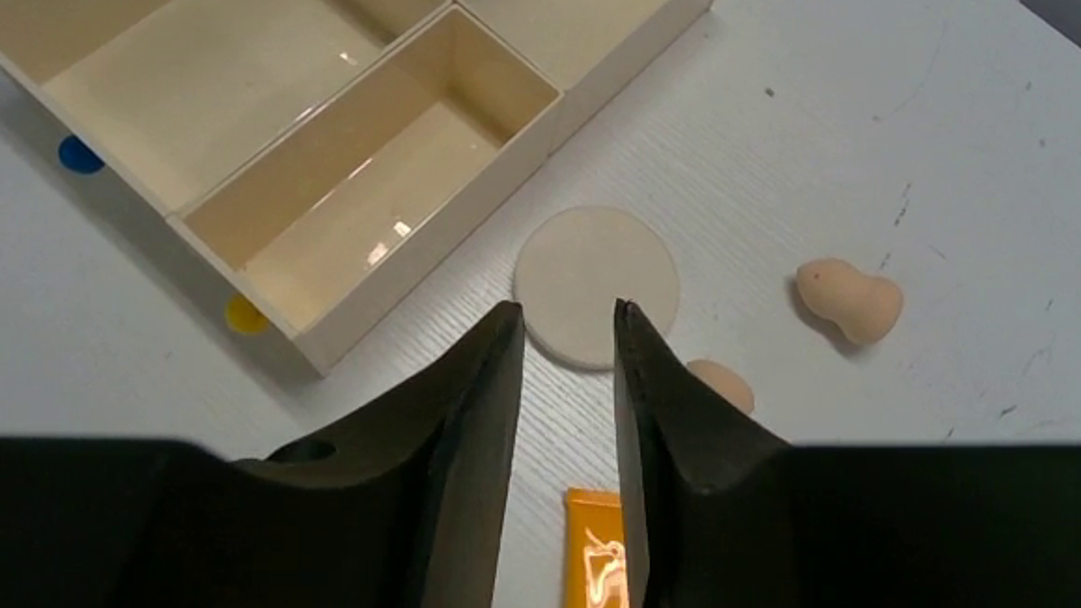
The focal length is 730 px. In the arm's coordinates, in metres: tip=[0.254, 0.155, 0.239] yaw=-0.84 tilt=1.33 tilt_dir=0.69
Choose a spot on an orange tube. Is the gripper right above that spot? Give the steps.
Orange tube: pixel (598, 592)
Where the gripper would land: (500, 469)
Gap right in the picture ≈ 0.047 m
Gap up in the picture ≈ -0.053 m
Picture right, in the arm's axes = (cos(yaw), sin(yaw)) = (cos(-0.84), sin(-0.84)) = (0.667, -0.745)
Picture up, in the arm's axes = (-sin(yaw), cos(yaw)) = (0.745, 0.667)
Move = gap right × picture right + gap up × picture up = 0.047 × (0.667, -0.745) + (-0.053) × (0.745, 0.667) = (-0.008, -0.070) m
New position = tip + move = (0.254, 0.155) + (-0.008, -0.070) = (0.246, 0.085) m
Distance to move = √((-0.008)² + (-0.070)²) = 0.070 m
Lined up (within 0.02 m)? 0.070 ≥ 0.02, so no
